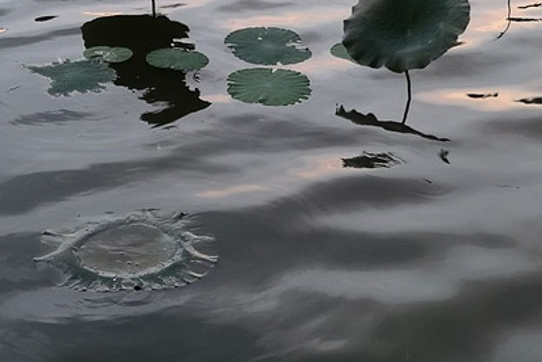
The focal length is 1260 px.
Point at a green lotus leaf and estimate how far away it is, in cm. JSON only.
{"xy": [405, 25], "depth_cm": 365.3}
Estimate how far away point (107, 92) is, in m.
3.737
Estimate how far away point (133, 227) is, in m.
3.072
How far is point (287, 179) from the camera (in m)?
3.271
